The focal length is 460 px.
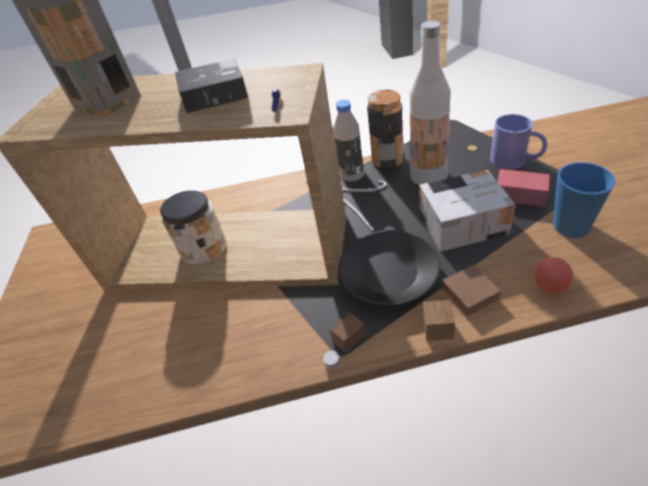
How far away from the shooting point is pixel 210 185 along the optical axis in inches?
99.26

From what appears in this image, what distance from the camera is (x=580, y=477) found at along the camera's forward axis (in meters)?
1.232

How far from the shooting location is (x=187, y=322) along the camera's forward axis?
76.0 centimetres

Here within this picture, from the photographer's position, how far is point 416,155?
34.77 inches

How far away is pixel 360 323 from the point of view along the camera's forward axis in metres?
0.667

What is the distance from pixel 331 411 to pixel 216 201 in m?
0.849

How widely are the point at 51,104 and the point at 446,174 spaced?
67.8 centimetres

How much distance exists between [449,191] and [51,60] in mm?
609

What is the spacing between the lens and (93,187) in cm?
79.8

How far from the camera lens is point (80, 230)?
0.764 meters

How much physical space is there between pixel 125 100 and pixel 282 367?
434 millimetres

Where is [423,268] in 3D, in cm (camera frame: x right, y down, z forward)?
(16.6, 4.3, 75.2)

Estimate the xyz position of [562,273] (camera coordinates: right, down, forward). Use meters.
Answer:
(0.351, 0.045, 0.651)

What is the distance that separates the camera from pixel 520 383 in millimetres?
1454

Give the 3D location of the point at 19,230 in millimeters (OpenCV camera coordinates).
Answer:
(-1526, -64, 2470)

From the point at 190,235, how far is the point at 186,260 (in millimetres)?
67

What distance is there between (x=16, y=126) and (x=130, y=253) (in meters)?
0.285

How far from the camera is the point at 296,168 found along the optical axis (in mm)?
2526
